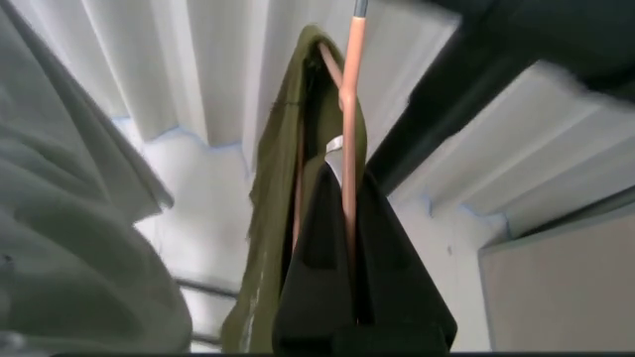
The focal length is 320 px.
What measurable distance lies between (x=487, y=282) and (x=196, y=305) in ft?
3.658

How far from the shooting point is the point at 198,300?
1.030m

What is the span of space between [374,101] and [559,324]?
912mm

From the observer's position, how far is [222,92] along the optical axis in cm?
103.3

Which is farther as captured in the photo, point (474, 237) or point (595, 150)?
point (474, 237)

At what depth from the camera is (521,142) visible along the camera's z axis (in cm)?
101.4

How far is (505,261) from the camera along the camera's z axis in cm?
125.6

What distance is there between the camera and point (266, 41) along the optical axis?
31.37 inches

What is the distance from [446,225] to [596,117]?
68.0 centimetres

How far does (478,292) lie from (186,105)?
1.341m

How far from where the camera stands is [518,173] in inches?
45.23

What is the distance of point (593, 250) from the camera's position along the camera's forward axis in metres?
0.970

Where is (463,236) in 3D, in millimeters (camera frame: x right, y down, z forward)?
(643, 257, 1405)

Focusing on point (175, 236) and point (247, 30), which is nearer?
point (247, 30)

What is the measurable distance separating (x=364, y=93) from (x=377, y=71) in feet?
0.287

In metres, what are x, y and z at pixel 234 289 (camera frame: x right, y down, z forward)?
(-0.273, 0.370, 1.067)

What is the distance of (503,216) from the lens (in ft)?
4.815

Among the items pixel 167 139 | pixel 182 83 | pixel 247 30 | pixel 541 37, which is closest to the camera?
pixel 541 37

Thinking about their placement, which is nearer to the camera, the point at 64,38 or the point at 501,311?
the point at 64,38

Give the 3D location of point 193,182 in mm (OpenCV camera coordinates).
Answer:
(-465, 19, 1217)

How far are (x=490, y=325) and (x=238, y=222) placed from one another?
1043mm

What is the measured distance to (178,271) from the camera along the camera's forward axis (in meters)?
1.055

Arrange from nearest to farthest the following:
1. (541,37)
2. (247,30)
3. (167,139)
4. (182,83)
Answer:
(541,37), (247,30), (182,83), (167,139)
